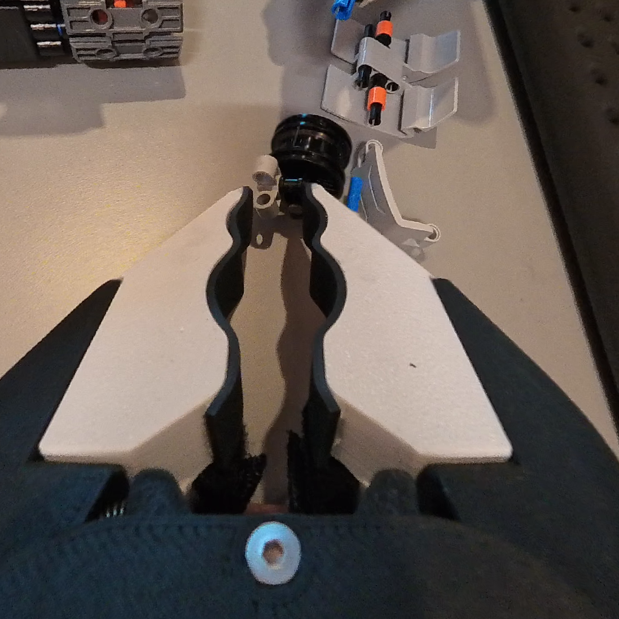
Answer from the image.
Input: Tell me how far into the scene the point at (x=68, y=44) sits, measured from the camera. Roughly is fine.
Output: roughly 0.14 m
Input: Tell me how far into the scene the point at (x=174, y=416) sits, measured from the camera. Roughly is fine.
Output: roughly 0.07 m
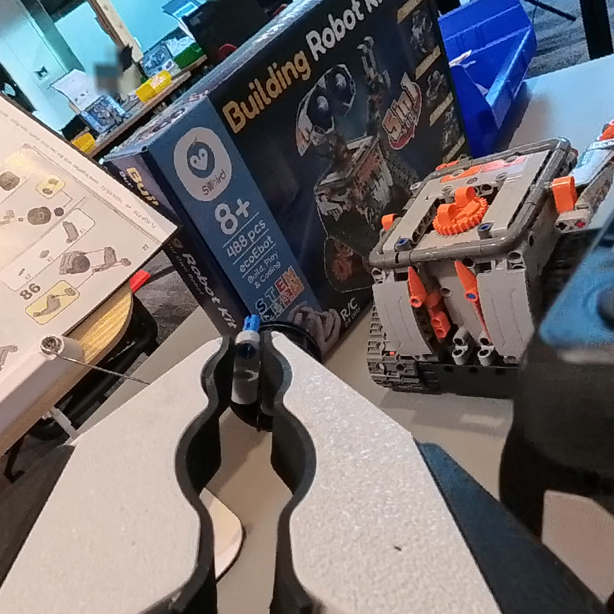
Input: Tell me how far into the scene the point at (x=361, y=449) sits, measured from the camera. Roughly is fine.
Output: roughly 0.09 m
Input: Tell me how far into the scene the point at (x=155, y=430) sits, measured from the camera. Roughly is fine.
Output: roughly 0.09 m
